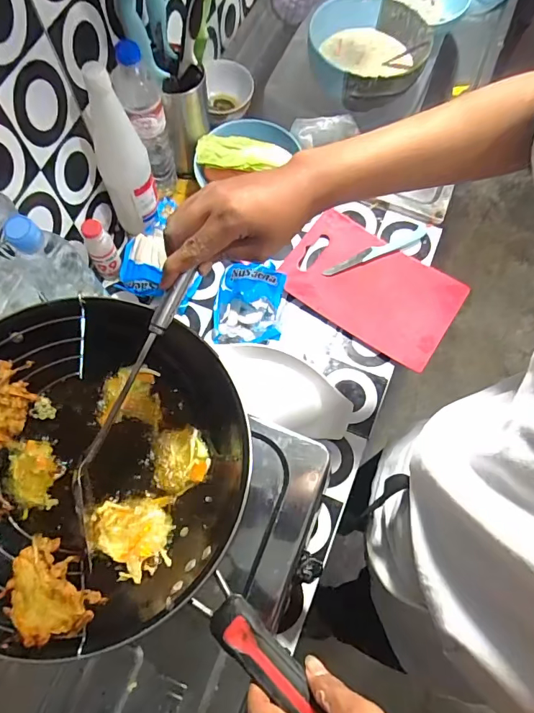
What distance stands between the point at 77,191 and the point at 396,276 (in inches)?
20.01

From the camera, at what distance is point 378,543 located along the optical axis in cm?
52.7

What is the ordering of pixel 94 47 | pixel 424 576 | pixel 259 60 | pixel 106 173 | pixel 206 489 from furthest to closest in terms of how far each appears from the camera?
pixel 259 60, pixel 106 173, pixel 94 47, pixel 206 489, pixel 424 576

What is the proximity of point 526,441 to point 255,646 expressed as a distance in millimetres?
247

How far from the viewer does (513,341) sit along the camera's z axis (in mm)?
1636

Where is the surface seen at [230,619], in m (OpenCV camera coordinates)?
(-0.029, 0.208, 0.322)

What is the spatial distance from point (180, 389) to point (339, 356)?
0.298 m

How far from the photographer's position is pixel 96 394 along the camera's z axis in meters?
0.470

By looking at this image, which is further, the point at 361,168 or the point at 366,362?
the point at 366,362

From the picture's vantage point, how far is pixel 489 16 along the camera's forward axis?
0.991 meters

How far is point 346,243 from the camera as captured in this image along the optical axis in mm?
749

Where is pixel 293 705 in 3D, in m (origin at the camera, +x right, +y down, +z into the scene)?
(0.018, 0.252, 0.289)

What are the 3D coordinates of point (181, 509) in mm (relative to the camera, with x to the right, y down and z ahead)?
(-89, 162, 432)

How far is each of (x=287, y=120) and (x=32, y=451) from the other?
0.774m

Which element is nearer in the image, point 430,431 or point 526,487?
point 526,487

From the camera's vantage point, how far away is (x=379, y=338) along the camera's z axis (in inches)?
26.93

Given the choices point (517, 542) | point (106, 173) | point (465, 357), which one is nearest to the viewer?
point (517, 542)

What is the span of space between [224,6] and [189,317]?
0.598m

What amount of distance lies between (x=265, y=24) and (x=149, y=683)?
1.155m

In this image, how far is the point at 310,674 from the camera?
293 millimetres

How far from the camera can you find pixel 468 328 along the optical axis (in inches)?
66.84

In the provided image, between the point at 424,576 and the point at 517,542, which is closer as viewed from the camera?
the point at 517,542

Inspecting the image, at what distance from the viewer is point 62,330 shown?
0.432m
